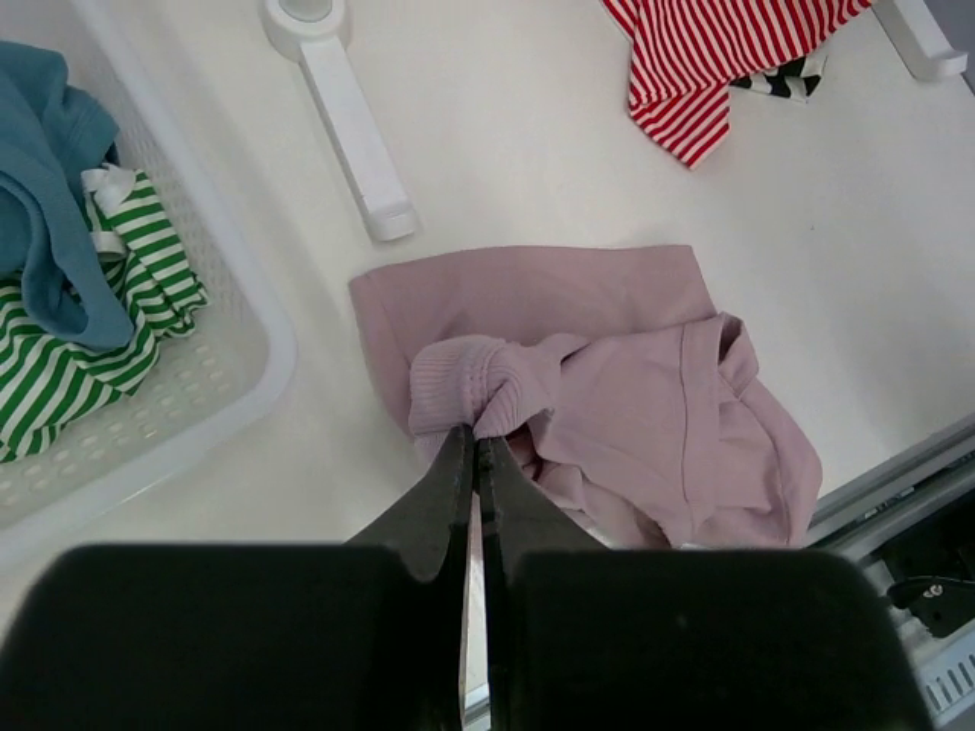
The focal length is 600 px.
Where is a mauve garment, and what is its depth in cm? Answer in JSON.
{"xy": [604, 349], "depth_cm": 38.4}
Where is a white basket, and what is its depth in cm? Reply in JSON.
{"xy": [218, 379], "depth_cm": 36.9}
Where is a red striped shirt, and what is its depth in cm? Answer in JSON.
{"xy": [695, 46], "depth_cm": 48.7}
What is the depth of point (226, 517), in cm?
35.1
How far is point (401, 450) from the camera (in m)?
0.379
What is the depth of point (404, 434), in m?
0.382
